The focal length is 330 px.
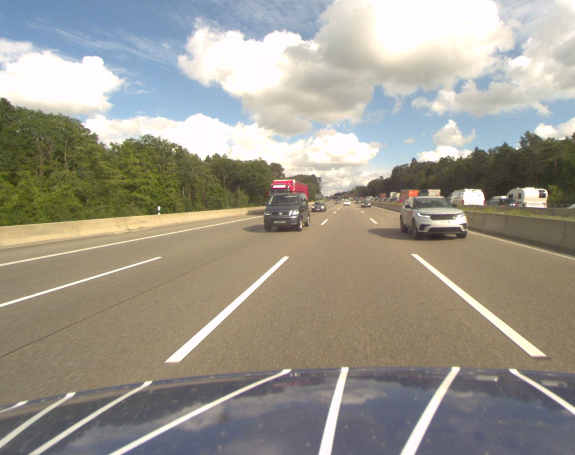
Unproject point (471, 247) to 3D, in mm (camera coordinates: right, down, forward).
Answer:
(6008, 677, 9785)

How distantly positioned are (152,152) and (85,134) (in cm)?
1957

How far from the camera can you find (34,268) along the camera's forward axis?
10553 millimetres

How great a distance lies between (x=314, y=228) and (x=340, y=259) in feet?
32.8

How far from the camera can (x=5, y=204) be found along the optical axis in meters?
44.7

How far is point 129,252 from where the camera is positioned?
12844mm

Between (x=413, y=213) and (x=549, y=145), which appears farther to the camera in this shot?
(x=549, y=145)

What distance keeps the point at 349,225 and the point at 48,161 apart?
199 feet

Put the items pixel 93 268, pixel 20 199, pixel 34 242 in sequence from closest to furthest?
1. pixel 93 268
2. pixel 34 242
3. pixel 20 199

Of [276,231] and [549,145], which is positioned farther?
[549,145]

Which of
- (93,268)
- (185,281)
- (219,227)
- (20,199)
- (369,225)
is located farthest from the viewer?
(20,199)

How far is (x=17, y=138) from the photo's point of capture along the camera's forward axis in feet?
207

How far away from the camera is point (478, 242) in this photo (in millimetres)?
11028

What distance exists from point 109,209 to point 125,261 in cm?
5412

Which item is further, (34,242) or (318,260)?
(34,242)

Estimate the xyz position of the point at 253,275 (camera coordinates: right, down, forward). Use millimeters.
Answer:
(-658, 1072, 7849)

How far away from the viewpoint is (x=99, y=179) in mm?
58160

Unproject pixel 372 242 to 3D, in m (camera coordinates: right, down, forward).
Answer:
(3.36, 0.58, 12.28)

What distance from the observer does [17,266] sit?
431 inches

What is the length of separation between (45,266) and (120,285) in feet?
14.3

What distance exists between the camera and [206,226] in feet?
78.1

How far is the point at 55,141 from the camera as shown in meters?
69.7

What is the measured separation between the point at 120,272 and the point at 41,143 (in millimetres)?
72995
